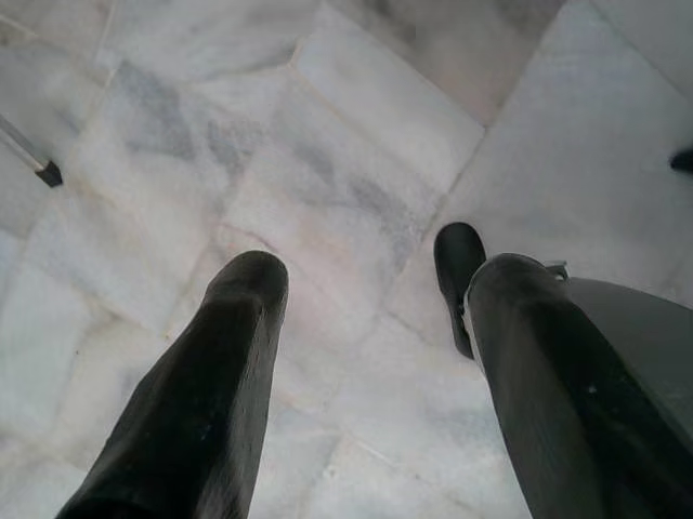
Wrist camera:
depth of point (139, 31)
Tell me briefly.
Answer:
Depth: 64.5 cm.
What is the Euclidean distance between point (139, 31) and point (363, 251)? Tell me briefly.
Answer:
About 46.8 cm apart.
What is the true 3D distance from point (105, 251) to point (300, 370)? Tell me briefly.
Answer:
Approximately 34.6 cm.
